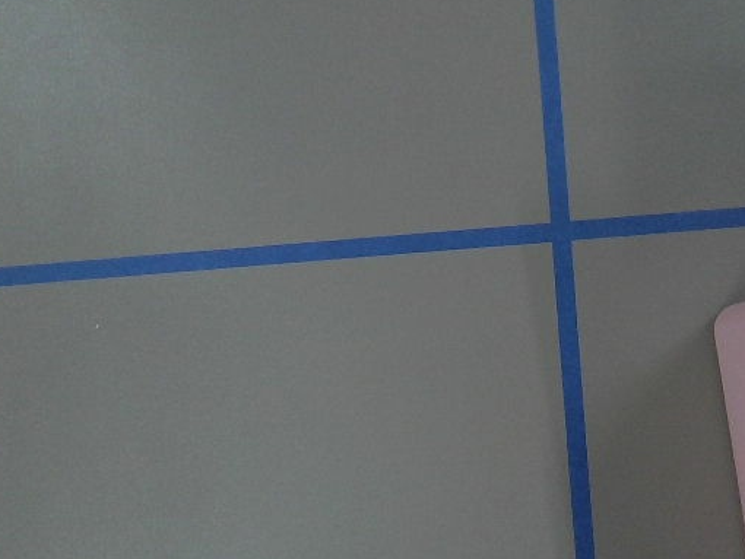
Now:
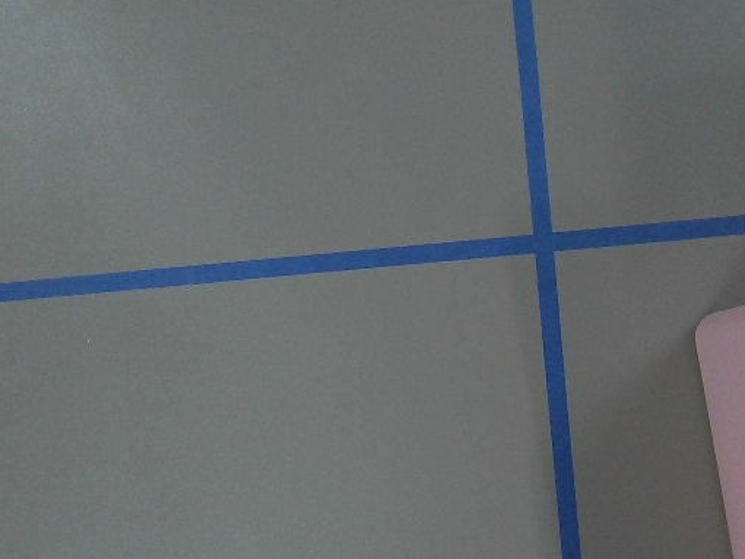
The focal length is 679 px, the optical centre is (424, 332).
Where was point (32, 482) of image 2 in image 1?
[39, 469]
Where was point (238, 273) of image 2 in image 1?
[250, 259]
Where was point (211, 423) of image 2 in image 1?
[220, 411]
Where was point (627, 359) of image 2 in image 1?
[644, 351]
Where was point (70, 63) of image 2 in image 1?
[81, 42]
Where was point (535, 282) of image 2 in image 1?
[552, 271]
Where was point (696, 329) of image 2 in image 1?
[715, 320]
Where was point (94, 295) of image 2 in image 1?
[103, 279]
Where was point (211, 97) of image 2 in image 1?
[224, 78]
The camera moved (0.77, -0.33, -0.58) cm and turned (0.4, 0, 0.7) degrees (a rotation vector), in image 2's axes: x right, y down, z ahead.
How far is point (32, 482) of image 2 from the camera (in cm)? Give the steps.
Match in image 1: (39, 469)
Lens distortion: small
With the camera's turn undone = (39, 469) rotated by (-0.4, 0, -0.7) degrees = (40, 479)
Shift in x = 40 - 32 = 8 px, too small to triangulate
Depth ~ 36.3 cm
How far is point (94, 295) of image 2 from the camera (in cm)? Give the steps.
Match in image 1: (103, 279)
Lens distortion: small
With the camera's turn undone = (103, 279) rotated by (-0.4, 0, -0.7) degrees = (103, 288)
Shift in x = 103 - 94 = 9 px, too small to triangulate
Depth ~ 36.3 cm
